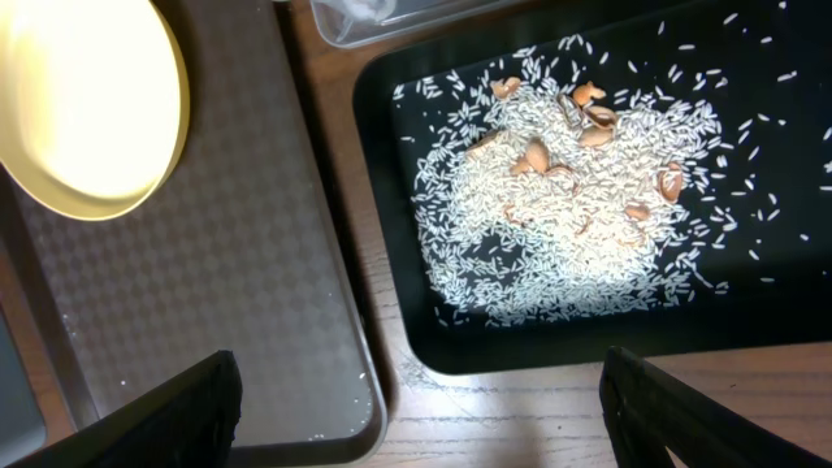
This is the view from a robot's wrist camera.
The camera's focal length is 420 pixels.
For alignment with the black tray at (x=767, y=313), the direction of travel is right.
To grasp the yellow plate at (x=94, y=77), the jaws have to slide left.
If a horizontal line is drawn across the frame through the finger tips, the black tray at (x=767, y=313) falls above it.
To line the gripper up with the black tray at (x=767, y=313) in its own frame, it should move 7.7 inches right and 2.6 inches down.
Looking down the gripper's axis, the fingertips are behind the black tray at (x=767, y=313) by 4.7 inches.
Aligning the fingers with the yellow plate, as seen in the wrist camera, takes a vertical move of 1.8 inches up.
